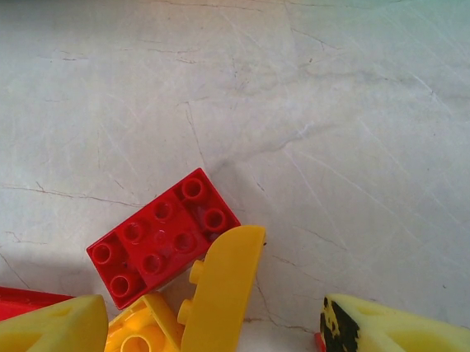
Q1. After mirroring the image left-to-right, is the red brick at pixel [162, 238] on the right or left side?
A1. Right

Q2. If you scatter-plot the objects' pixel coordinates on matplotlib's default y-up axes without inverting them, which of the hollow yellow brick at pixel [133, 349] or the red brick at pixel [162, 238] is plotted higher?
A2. The hollow yellow brick

